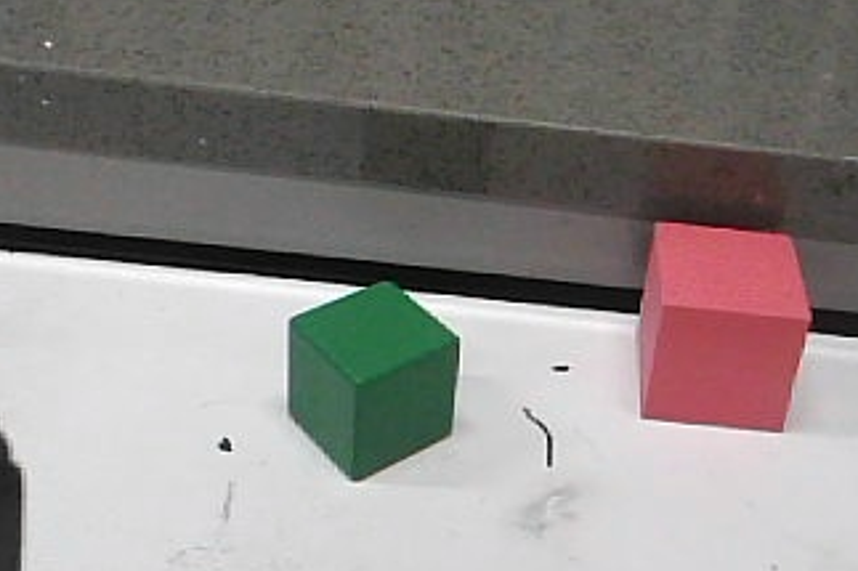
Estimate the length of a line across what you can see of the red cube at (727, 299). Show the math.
Real size ≈ 8.0 cm
Opposite edges: (714, 422), (735, 229)
Size in pixels = sqrt((735 - 714)^2 + (422 - 229)^2) = 194 px
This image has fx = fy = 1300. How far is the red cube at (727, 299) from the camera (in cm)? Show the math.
Depth = focal length * real size / size in pixels = 1300 * 8.0 / 194 = 53.6 cm
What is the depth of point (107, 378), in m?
0.528
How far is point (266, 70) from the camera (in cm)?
56.6
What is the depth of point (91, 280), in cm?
58.0
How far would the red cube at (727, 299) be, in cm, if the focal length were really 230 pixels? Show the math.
Depth = focal length * real size / size in pixels = 230 * 8.0 / 194 = 9.5 cm
